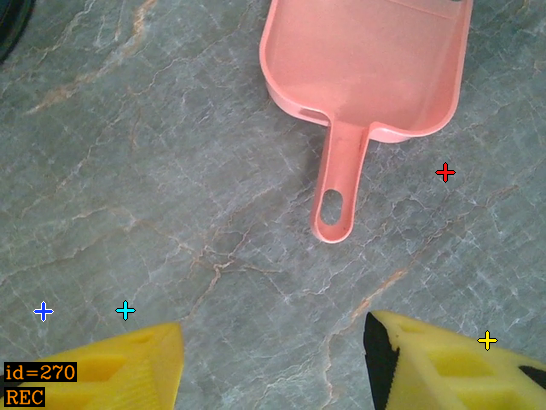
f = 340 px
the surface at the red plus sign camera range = 9.9 inches
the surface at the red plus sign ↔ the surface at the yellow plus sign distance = 5.1 inches
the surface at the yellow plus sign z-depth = 9.8 inches
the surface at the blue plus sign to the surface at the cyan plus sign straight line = 2.1 inches
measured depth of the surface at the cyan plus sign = 9.0 inches
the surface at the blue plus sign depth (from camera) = 8.8 inches
